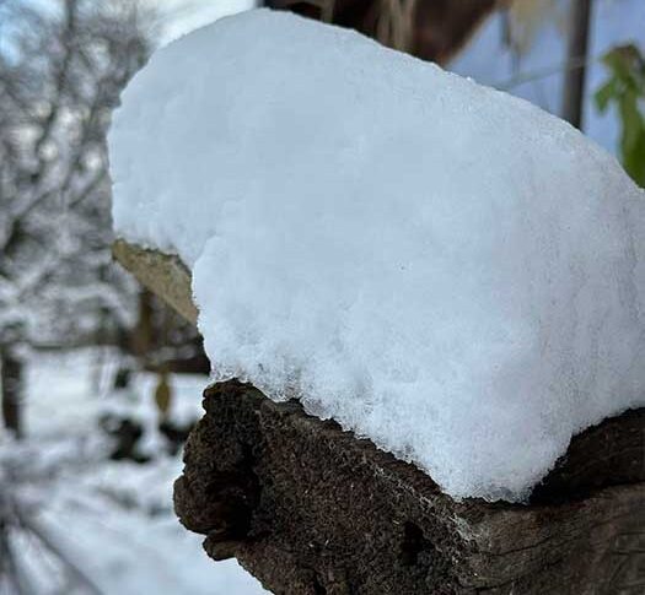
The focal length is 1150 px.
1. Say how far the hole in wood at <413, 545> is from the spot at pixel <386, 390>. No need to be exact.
It comes to 66mm.
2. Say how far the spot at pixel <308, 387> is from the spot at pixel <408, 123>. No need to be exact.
It comes to 128mm.
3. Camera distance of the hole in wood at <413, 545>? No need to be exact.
The depth is 484mm.
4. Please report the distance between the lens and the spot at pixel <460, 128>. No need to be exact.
Depth: 509mm.
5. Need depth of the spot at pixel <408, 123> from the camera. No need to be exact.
Around 525mm.
